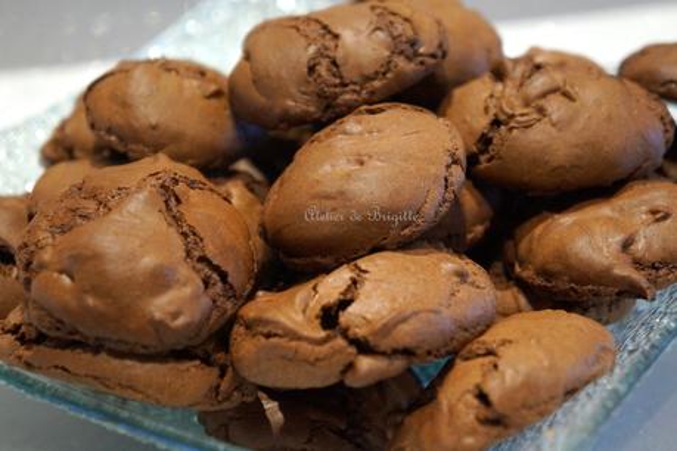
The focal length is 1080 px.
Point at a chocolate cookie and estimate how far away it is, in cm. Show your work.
Location: (363, 320)
Endpoints: (233, 355), (493, 288)
Span in the image = √((493 - 233)² + (355 - 288)²) = 268 px
Real span ≈ 5.3 cm
Distance = focal length · real span / span in the image = 1080 · 5.3 / 268 = 21.4 cm
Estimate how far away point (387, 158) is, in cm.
22.9
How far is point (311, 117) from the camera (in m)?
0.255
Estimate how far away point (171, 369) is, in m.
0.221
